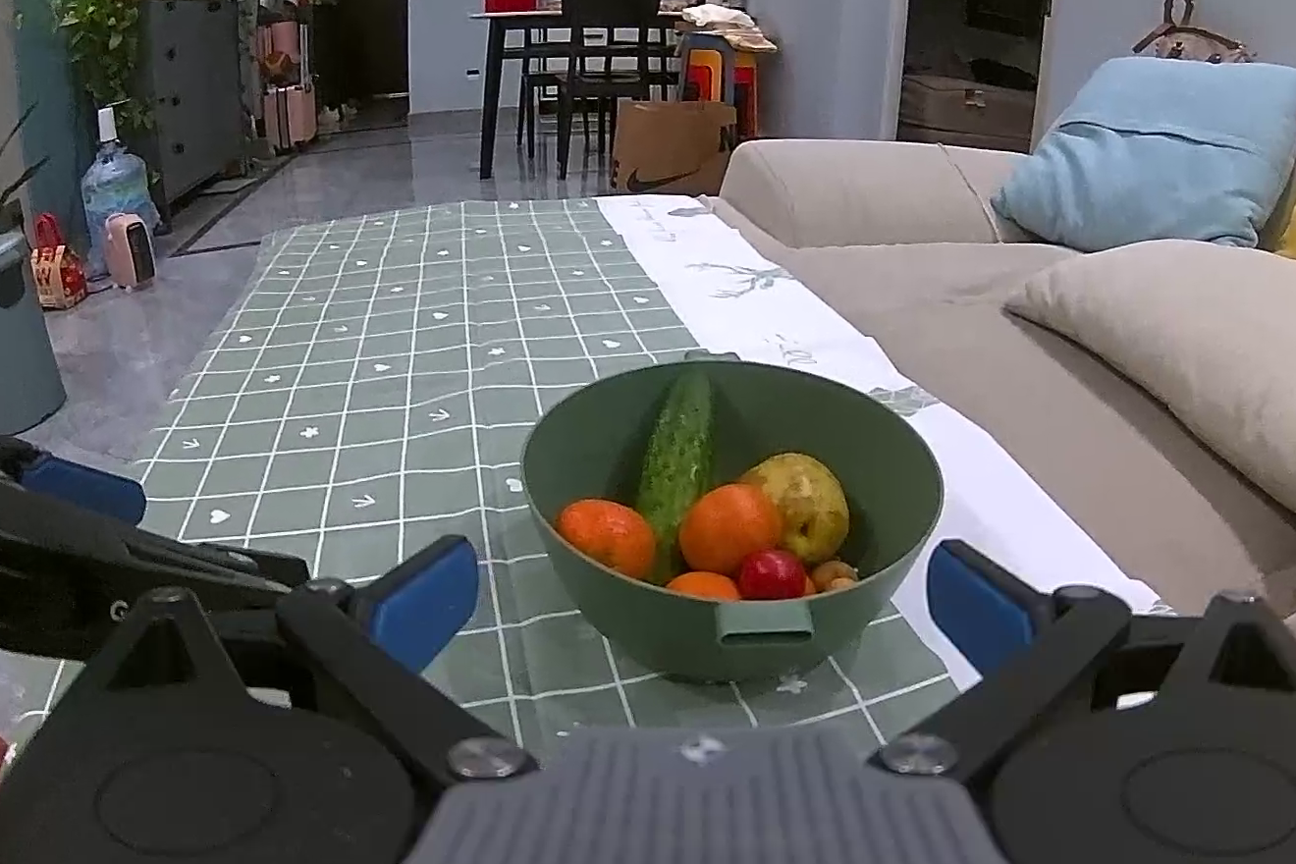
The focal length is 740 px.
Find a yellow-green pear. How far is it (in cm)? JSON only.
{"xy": [806, 505], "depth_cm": 34.8}
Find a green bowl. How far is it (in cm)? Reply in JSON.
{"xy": [609, 621], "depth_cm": 28.8}
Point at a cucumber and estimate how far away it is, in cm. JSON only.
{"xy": [678, 459], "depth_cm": 36.6}
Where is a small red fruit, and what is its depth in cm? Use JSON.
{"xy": [774, 573], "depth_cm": 29.5}
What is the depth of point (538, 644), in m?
0.325
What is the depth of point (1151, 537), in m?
0.409
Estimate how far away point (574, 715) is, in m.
0.289
